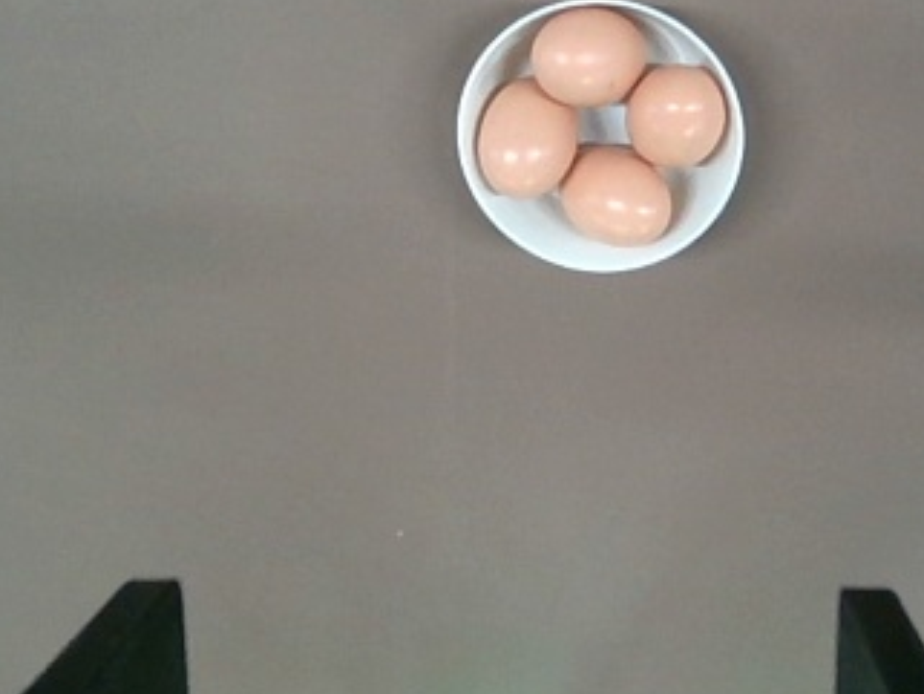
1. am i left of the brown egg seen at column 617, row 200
Yes
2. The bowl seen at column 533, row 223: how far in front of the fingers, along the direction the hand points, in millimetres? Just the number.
327
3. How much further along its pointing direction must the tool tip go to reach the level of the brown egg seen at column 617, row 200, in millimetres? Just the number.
307
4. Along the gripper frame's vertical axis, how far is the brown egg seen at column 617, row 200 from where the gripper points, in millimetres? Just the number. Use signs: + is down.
-27
